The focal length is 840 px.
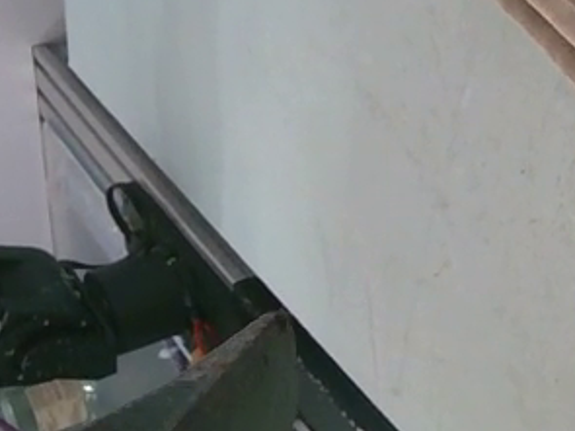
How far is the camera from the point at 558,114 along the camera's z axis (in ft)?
0.958

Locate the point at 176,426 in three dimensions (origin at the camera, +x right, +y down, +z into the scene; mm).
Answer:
(-12, 23, 97)

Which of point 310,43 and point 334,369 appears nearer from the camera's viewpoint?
point 310,43

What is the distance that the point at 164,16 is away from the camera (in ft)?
1.851

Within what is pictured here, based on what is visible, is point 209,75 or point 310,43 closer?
point 310,43

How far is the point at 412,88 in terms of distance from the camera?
36.2 centimetres

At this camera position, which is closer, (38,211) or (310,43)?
(310,43)

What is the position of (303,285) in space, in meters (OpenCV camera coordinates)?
(0.011, 0.041, 0.501)

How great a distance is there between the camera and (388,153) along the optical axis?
1.280 feet

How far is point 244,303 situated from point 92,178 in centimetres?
27.0

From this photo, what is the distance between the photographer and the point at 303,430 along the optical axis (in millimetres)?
551

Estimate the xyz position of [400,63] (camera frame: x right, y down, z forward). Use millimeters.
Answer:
(49, -66, 365)

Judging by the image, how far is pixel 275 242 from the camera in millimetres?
516

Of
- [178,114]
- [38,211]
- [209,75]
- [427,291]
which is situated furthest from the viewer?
[38,211]

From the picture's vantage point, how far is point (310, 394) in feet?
1.726

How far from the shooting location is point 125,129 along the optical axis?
0.682m

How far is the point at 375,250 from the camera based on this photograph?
16.65 inches

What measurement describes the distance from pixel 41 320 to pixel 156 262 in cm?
9.8

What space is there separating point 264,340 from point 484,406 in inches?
10.70

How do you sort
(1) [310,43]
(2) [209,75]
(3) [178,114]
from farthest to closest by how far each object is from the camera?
(3) [178,114], (2) [209,75], (1) [310,43]

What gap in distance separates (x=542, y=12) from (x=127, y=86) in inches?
16.84

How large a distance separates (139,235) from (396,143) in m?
0.336

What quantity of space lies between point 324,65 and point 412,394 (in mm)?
172
